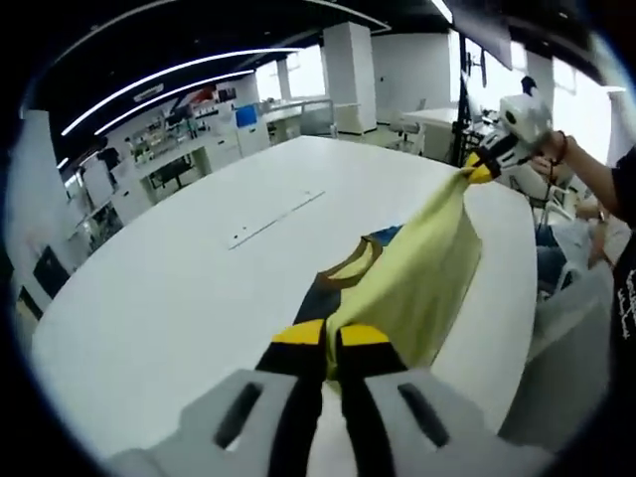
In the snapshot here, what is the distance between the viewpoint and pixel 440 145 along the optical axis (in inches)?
79.77

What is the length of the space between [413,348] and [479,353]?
116 mm

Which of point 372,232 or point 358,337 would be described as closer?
point 358,337

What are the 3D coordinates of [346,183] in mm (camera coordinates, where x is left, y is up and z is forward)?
(-54, 150, 597)

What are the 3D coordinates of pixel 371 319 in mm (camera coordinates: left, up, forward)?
(-28, -55, 127)

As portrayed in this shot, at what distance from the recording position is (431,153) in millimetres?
2230

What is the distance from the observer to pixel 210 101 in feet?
14.211

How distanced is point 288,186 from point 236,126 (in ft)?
6.606

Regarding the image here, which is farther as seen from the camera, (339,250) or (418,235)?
(339,250)

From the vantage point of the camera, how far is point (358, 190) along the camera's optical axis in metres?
0.559

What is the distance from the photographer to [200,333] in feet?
0.872

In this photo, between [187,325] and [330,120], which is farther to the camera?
[330,120]

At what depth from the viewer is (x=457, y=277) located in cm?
26.0

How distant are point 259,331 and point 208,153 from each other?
7.117ft

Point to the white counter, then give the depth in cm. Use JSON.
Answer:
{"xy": [180, 288], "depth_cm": 34.0}

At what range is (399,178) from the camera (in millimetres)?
601

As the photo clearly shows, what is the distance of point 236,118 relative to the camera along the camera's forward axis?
2.028 metres

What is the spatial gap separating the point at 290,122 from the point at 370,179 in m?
2.559

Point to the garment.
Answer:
(417, 284)
